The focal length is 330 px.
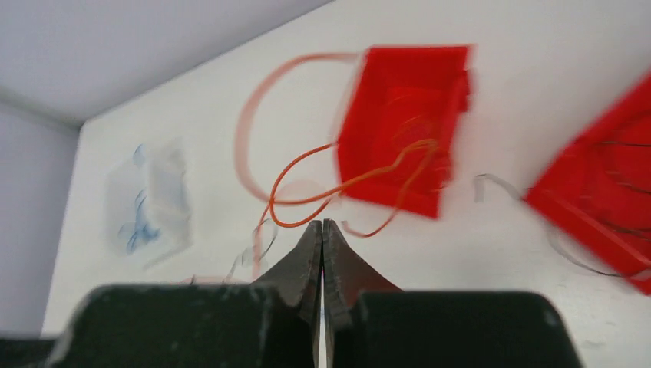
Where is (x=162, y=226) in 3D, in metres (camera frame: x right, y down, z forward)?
(-0.238, 0.065, 0.497)

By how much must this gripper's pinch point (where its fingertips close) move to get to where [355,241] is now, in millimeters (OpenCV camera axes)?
(44, 56, 268)

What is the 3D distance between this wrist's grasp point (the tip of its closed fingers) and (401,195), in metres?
0.24

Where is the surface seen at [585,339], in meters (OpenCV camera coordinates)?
(0.240, 0.142, 0.293)

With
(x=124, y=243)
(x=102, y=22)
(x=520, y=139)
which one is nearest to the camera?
(x=520, y=139)

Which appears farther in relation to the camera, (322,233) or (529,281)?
(529,281)

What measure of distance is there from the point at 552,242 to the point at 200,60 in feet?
2.27

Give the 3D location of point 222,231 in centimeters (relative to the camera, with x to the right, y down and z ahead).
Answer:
(-15.5, 7.6, 52.0)

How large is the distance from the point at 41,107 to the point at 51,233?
30.1cm

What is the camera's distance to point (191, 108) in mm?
650

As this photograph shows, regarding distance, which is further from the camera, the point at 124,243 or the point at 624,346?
the point at 124,243

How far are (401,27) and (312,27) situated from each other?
0.523ft

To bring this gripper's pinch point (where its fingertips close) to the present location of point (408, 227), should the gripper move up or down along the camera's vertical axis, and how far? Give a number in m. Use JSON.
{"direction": "down", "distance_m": 0.034}

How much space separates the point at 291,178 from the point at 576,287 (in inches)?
14.08

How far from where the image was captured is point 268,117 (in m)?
0.55

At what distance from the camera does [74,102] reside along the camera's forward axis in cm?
80.5

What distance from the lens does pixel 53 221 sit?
76.3 cm

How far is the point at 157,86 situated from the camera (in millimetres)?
760

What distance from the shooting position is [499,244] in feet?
1.13

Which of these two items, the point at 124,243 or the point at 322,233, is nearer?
the point at 322,233

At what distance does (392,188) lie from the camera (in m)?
0.37

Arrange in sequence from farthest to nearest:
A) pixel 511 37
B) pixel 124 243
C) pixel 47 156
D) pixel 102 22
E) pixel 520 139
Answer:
pixel 47 156
pixel 102 22
pixel 124 243
pixel 511 37
pixel 520 139

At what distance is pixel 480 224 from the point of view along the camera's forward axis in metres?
0.36

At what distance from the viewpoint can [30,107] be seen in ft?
2.52

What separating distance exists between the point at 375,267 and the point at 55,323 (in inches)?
25.39

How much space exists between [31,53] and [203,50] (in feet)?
1.10

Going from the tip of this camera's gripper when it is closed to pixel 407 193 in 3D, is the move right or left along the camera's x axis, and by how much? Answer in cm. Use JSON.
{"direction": "right", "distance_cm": 9.6}
